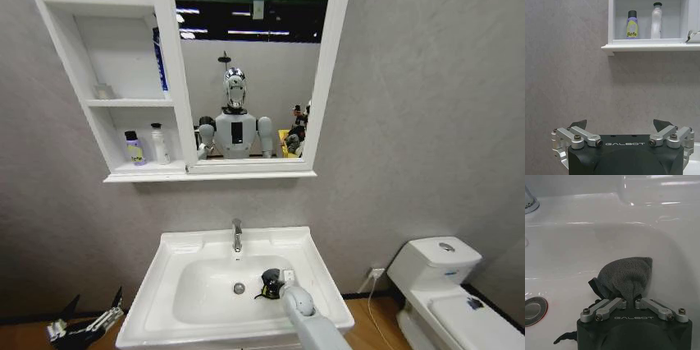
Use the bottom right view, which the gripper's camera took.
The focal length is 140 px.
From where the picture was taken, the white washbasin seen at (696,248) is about 17.3 cm away.
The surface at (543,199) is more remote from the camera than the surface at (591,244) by 4.0 cm.
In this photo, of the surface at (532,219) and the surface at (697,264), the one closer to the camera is the surface at (697,264).
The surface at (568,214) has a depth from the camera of 26.0 cm.
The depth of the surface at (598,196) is 28.5 cm.
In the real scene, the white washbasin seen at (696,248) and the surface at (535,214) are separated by 27.7 cm, point to point.
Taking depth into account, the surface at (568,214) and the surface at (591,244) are 6.9 cm apart.
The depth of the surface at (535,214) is 27.1 cm.
